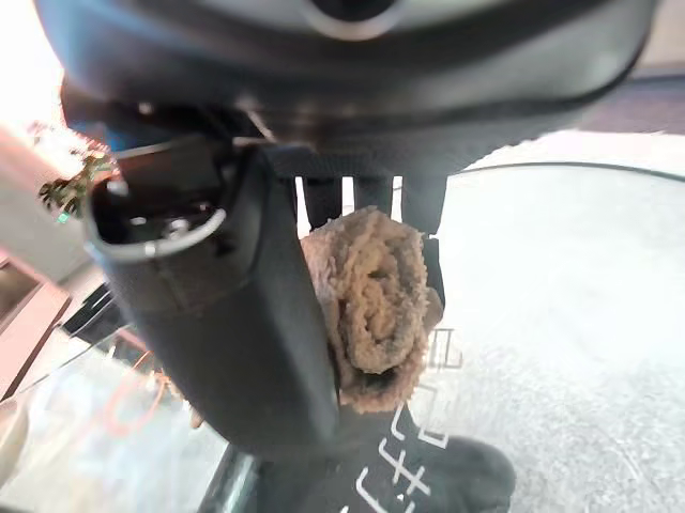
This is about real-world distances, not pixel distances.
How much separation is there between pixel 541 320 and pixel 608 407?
0.157 metres

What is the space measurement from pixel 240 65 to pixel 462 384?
0.548m

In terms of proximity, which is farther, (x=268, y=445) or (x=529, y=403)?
(x=529, y=403)

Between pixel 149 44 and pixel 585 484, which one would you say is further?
pixel 585 484

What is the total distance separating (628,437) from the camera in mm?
369

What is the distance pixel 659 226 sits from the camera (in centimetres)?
55.8

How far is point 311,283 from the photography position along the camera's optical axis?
0.088 m

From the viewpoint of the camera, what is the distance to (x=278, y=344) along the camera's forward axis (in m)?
0.072

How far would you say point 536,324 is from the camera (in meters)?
0.527

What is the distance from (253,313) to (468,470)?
1.234ft

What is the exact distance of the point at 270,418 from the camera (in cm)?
8.3

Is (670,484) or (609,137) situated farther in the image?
(609,137)

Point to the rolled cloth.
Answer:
(375, 304)

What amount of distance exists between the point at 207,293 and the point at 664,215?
0.788 meters

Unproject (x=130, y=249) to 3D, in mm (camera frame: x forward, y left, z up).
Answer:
(53, 34, 3)

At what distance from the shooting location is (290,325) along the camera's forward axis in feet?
0.241

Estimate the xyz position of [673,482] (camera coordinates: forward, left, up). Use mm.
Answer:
(324, -346, -224)

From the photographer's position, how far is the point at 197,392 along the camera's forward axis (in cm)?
7.4
